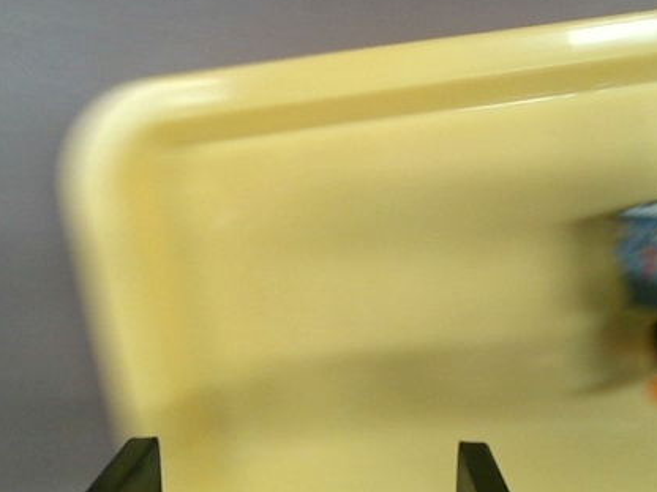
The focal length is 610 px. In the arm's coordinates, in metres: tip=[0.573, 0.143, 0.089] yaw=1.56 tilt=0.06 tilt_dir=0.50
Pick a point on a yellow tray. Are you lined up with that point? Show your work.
Yellow tray: pixel (319, 257)
Going straight down, the gripper lands at: (319, 355)
Error right in the picture ~ 0.002 m
Error up in the picture ~ 0.040 m
Picture right, in the arm's axes = (cos(yaw), sin(yaw)) = (cos(1.56), sin(1.56)) = (0.011, 1.000)
Picture up, in the arm's axes = (-sin(yaw), cos(yaw)) = (-1.000, 0.011)
Move = error right * picture right + error up * picture up = 0.002 * (0.011, 1.000) + 0.040 * (-1.000, 0.011) = (-0.040, 0.002) m
Target = tip + move = (0.573, 0.143) + (-0.040, 0.002) = (0.533, 0.145) m
Length of the move = sqrt((-0.040)**2 + 0.002**2) = 0.040 m
Lined up (within 0.02 m)? 0.040 >= 0.02, so no
